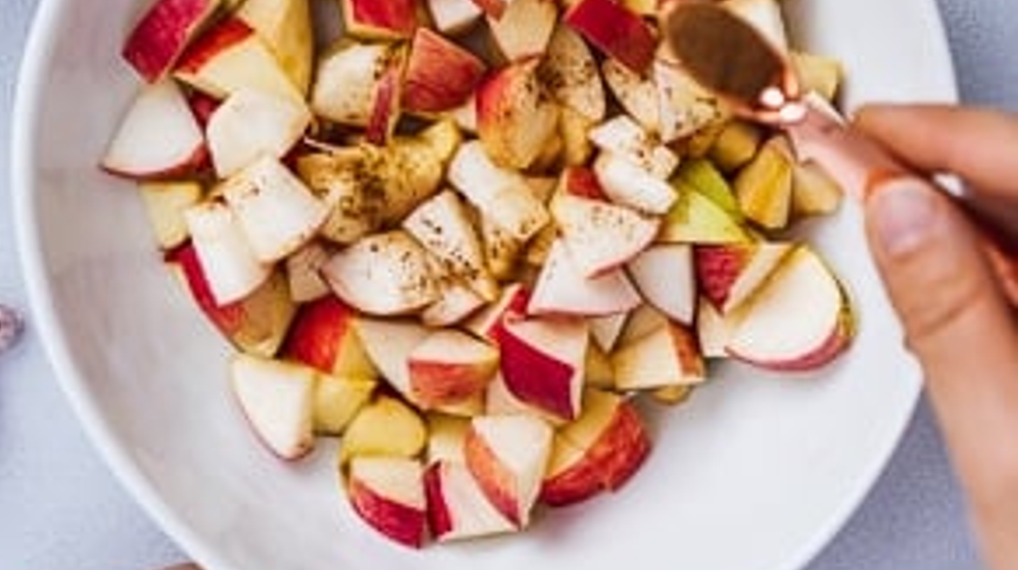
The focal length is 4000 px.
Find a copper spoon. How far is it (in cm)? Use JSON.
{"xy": [771, 92], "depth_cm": 93.0}
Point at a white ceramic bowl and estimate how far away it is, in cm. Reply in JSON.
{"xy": [169, 354], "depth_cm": 105.7}
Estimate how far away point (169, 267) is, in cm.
106.5
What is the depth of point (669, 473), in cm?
106.0
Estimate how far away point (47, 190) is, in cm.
102.9
